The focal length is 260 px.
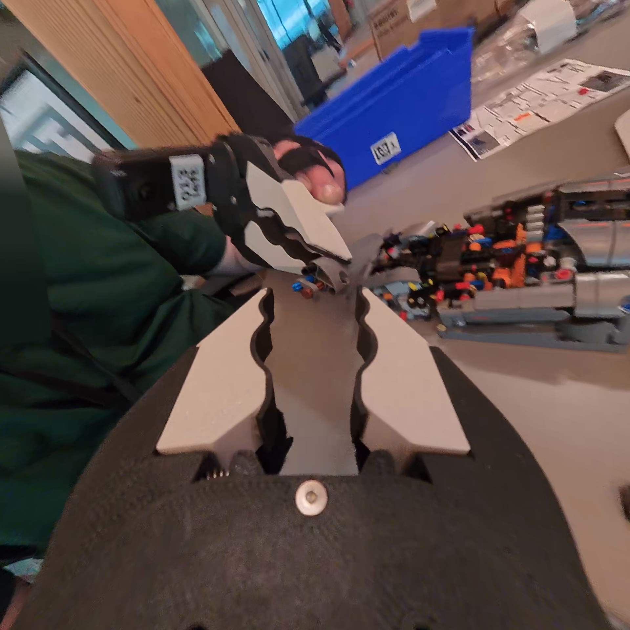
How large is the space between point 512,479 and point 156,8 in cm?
92.8

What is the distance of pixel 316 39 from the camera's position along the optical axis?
4.45m

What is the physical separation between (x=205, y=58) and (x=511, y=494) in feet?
16.33

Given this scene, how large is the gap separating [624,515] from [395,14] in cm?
102.9

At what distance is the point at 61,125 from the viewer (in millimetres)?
602

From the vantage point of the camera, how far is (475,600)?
39 millimetres

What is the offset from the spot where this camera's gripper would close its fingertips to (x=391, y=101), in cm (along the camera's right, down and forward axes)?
(11.0, -29.3, 22.9)

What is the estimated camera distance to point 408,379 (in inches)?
3.13

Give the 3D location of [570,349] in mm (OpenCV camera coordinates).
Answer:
(166, 23, 171)

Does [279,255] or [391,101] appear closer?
[279,255]

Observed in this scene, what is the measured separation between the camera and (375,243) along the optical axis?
20.1 centimetres

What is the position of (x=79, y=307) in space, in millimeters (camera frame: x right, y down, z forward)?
(-234, -7, 263)

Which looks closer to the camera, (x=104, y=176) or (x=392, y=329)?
(x=392, y=329)

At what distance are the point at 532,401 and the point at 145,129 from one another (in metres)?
0.83

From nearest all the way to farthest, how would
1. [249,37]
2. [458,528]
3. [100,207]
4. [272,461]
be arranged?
[458,528]
[272,461]
[100,207]
[249,37]

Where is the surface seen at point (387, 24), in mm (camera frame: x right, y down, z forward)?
(193, -770, 700)

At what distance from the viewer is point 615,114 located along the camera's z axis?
268 mm

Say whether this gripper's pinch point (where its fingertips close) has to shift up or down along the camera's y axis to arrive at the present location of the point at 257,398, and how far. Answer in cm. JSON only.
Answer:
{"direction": "down", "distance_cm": 3.8}

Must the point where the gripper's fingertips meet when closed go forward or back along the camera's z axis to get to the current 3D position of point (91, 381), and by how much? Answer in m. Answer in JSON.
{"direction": "forward", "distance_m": 0.096}

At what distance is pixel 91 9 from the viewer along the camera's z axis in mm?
465

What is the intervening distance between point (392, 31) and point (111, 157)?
0.91 meters

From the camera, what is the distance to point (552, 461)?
0.15 meters

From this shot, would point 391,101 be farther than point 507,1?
No

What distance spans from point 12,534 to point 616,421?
403 millimetres

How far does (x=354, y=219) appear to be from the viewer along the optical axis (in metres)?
0.42

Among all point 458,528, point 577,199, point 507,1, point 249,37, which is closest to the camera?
point 458,528

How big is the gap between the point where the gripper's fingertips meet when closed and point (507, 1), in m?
0.90
